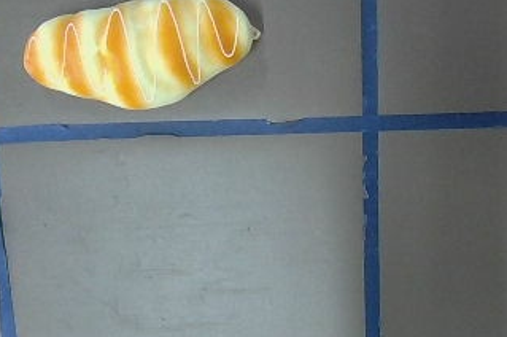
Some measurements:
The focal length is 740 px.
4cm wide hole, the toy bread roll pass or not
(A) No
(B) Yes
(A) No
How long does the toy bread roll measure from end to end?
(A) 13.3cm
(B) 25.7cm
(A) 13.3cm
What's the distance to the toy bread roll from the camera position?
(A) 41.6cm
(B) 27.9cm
(A) 41.6cm
